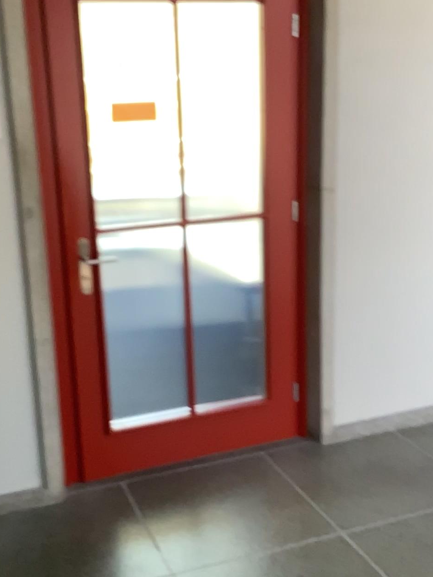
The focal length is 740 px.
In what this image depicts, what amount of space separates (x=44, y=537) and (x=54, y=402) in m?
0.53

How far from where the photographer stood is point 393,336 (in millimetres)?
3662

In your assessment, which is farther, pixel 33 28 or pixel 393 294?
pixel 393 294

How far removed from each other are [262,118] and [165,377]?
47.9 inches

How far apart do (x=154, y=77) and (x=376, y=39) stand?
1.01 m

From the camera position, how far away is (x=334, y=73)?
3.21 m

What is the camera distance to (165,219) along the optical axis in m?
3.11

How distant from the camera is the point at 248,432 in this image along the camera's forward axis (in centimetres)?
352

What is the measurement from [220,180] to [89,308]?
0.78 metres

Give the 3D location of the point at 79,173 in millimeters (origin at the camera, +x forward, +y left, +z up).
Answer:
(2904, 542, 451)

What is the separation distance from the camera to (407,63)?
11.0 feet

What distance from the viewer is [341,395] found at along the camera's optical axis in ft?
11.9

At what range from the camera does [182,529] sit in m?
2.86

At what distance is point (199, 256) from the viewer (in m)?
3.19

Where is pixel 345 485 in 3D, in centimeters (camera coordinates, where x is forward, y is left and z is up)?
(316, -54, -82)

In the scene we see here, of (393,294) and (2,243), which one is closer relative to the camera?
(2,243)

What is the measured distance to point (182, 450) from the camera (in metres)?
3.39

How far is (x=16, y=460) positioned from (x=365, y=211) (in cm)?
189

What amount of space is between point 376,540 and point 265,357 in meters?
1.02

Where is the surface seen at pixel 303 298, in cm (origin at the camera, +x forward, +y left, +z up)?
(348, -40, -5)
